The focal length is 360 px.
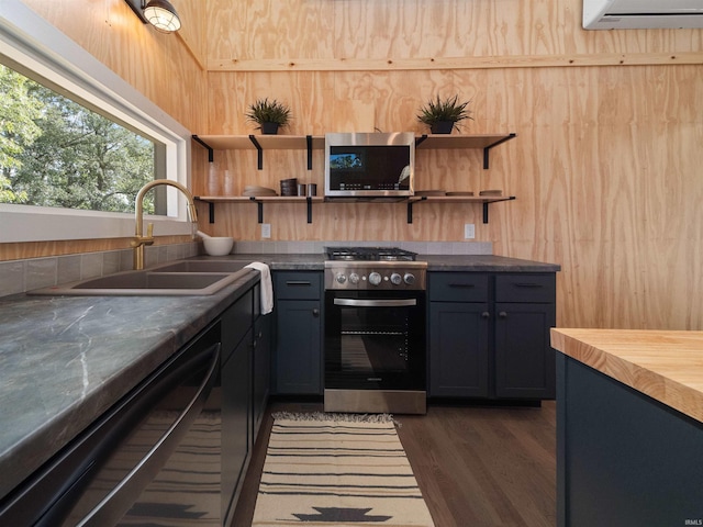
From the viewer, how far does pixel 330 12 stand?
9.11ft

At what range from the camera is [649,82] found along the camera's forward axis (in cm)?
279

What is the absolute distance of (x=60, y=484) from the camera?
388 mm

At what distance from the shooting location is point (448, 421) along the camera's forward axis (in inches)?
82.0

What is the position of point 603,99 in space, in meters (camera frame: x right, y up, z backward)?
(1.96, 1.28, -2.80)

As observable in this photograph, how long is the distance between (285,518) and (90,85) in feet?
6.16

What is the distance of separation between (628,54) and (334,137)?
240 cm

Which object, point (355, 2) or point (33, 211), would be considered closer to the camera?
point (33, 211)

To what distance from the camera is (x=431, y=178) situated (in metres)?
2.84

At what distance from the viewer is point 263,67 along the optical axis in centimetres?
279

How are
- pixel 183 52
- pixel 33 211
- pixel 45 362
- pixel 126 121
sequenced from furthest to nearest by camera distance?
pixel 183 52, pixel 126 121, pixel 33 211, pixel 45 362

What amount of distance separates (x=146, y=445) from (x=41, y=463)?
9.9 inches

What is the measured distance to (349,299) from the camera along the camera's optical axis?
213 centimetres

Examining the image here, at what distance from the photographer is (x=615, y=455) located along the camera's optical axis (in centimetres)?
59

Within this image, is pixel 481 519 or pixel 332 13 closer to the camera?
pixel 481 519

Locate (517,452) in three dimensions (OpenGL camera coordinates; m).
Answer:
(0.82, -0.93, -1.77)

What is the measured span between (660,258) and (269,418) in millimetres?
3104

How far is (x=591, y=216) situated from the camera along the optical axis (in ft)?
9.20

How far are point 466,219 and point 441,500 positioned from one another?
198 centimetres

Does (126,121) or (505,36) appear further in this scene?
(505,36)

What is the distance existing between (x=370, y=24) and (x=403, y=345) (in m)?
2.42

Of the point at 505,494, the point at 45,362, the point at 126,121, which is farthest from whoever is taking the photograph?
the point at 126,121

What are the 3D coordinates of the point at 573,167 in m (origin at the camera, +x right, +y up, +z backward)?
(1.73, 0.75, -2.80)
